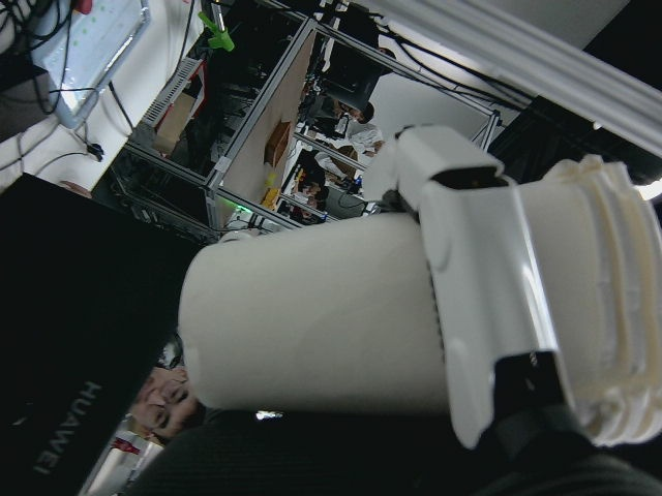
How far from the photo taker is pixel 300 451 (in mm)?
118

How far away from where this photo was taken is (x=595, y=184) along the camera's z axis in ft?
0.36

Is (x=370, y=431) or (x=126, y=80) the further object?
(x=126, y=80)

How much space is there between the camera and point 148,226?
0.65m

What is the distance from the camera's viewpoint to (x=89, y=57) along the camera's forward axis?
2.565 feet

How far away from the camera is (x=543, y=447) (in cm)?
8.4

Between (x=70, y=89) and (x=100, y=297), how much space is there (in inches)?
14.49

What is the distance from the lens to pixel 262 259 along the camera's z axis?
0.13 metres

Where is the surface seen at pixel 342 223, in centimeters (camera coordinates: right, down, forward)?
(0.3, -0.8, 13.6)

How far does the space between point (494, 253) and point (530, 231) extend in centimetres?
2.1

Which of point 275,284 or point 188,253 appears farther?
point 188,253

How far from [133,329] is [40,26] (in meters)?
0.44

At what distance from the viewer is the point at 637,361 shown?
10.4cm

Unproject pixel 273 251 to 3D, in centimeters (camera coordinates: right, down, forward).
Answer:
(-1.6, 0.0, 13.3)

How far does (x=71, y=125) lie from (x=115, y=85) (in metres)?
0.17

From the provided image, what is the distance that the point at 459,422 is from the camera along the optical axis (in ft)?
0.33

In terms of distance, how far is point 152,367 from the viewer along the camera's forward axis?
57.9 cm

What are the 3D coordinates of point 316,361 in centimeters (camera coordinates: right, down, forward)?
(-0.4, 2.7, 11.9)

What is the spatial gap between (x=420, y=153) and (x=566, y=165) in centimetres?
3.8

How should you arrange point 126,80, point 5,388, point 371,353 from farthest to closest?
point 126,80
point 5,388
point 371,353

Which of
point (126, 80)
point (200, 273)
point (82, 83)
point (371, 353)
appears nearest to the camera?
point (371, 353)

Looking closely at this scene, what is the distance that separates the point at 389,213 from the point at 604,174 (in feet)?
0.17

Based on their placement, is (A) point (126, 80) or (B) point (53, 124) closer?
(B) point (53, 124)
